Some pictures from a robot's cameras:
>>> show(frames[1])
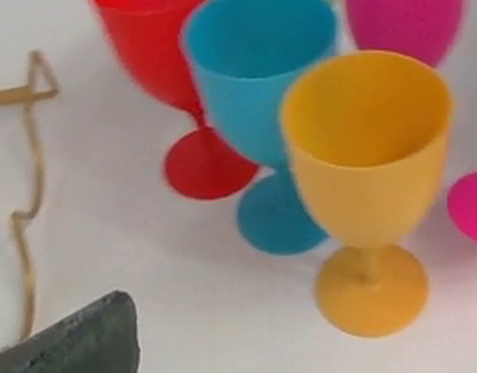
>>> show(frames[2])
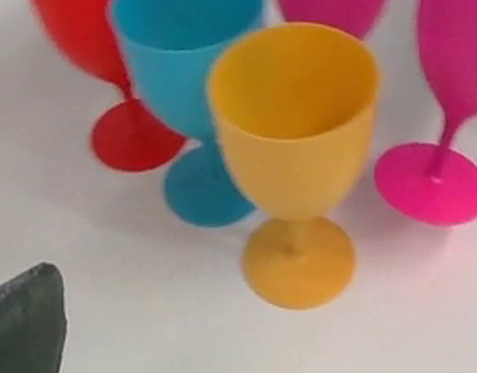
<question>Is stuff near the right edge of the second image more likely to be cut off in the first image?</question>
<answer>Yes.</answer>
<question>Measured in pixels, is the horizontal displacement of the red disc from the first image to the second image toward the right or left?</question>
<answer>Left.</answer>
